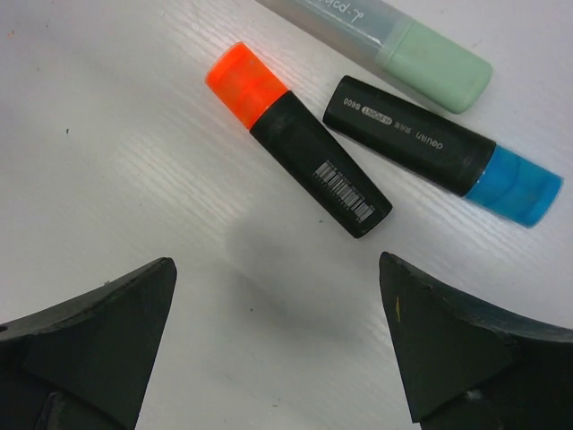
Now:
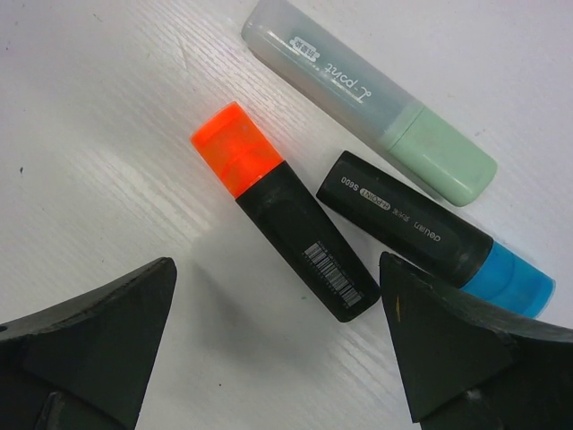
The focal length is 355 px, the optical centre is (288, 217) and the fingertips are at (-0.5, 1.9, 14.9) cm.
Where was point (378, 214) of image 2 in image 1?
[381, 130]
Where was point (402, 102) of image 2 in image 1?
[393, 19]
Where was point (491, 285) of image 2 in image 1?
[495, 186]
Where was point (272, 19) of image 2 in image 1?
out of view
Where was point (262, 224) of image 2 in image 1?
[274, 150]
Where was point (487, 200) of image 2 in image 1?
[489, 108]
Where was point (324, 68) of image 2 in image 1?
out of view
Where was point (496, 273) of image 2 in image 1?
[501, 175]
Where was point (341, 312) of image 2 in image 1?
[355, 227]
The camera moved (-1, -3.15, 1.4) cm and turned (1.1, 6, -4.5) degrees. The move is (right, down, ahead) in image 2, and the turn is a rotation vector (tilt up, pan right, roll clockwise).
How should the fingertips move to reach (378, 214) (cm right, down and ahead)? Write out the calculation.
Match in image 1: (381, 130)
Lens distortion: small
Corrected for the turn = (381, 130) rotated by (-1.1, -6, 4.5) degrees = (348, 145)
Disparity in y = 145 − 214 = -69 px
Pixels from centre = 145 − 217 = -72 px
Depth = (focal length × move down − pixels from centre × move ahead) ÷ disparity = (355 × (-3.15) − (-72) × 1.4) ÷ (-69) = (-1118.25 − (-100.8)) ÷ (-69) = -1017.45 ÷ (-69) = 14.7 cm
Right of the camera = (x − centre x) × depth ÷ focal length = (378 − 288) × 14.7 ÷ 355 = 3.7 cm
Down from the camera = (y − centre y) × depth ÷ focal length = (214 − 217) × 14.7 ÷ 355 = -0.1 cm
Offset = (right, down, depth) − fingertips = (3.7, -0.1, 14.7) − (-0.5, 1.9, 14.9) = (4.2, -2.0, -0.2) cm
Between the fingers? maybe
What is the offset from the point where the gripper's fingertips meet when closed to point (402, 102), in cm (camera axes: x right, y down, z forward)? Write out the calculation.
Match in image 1: (393, 19)
Lens distortion: small
Corrected for the turn = (393, 19) rotated by (-1.1, -6, 4.5) degrees = (367, 40)
Disparity in y = 40 − 102 = -62 px
Pixels from centre = 40 − 217 = -177 px
Depth = (focal length × move down − pixels from centre × move ahead) ÷ disparity = (355 × (-3.15) − (-177) × 1.4) ÷ (-62) = (-1118.25 − (-247.8)) ÷ (-62) = -870.45 ÷ (-62) = 14.0 cm
Right of the camera = (x − centre x) × depth ÷ focal length = (402 − 288) × 14.0 ÷ 355 = 4.5 cm
Down from the camera = (y − centre y) × depth ÷ focal length = (102 − 217) × 14.0 ÷ 355 = -4.5 cm
Offset = (right, down, depth) − fingertips = (4.5, -4.5, 14.0) − (-0.5, 1.9, 14.9) = (5.0, -6.4, -0.9) cm
Between the fingers? no
